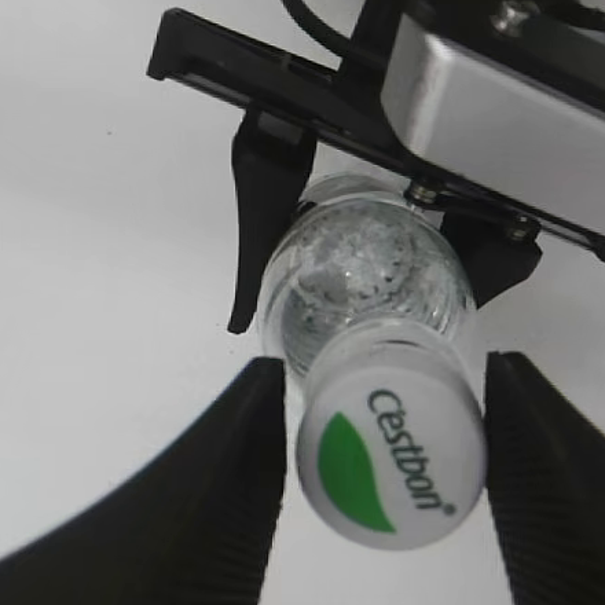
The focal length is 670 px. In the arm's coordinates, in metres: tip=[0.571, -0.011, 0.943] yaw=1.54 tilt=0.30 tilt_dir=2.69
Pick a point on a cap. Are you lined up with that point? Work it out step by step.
Cap: at (389, 466)
Spot straight below the gripper: (389, 406)
Gap right in the picture: about -0.002 m
Gap up in the picture: about -0.004 m
Picture right, in the arm's axes = (cos(yaw), sin(yaw)) = (cos(1.54), sin(1.54)) = (0.031, 1.000)
Picture up, in the arm's axes = (-sin(yaw), cos(yaw)) = (-1.000, 0.031)
Move = gap right * picture right + gap up * picture up = -0.002 * (0.031, 1.000) + (-0.004) * (-1.000, 0.031) = (0.004, -0.002) m
New position = tip + move = (0.571, -0.011) + (0.004, -0.002) = (0.575, -0.013) m
Distance to move = sqrt(0.004^2 + (-0.002)^2) = 0.004 m
Lined up (within 0.02 m)? 0.004 < 0.02, so yes
